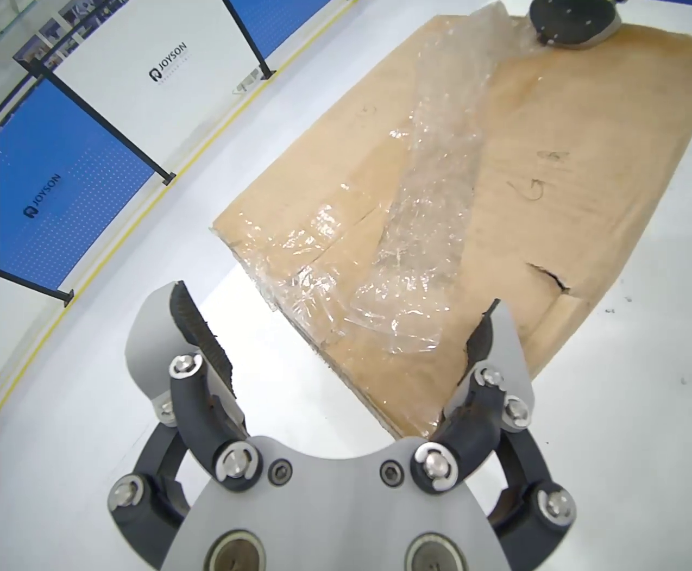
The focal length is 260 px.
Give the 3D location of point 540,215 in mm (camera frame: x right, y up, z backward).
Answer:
(122, 44, -164)

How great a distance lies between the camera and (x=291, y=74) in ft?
7.709

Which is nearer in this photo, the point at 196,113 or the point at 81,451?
the point at 81,451

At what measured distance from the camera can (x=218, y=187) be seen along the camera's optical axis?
74.96 inches

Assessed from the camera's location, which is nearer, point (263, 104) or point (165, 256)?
point (165, 256)

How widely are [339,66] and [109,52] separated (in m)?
1.734

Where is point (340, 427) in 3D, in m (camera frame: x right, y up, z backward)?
(-0.005, -0.141, -0.253)

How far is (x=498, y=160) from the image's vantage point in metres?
0.196

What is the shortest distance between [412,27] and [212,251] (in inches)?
88.86

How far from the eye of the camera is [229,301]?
38.5 centimetres

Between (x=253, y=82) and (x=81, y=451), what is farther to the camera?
(x=253, y=82)

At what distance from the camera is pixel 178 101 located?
84.95 inches

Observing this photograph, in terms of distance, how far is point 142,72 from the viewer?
188.1cm

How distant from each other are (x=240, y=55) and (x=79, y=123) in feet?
4.969

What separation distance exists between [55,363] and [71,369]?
31.1 centimetres

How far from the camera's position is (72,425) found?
1.357 m

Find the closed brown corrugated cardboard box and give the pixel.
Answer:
(567, 179)

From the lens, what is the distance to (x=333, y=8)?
2.700m
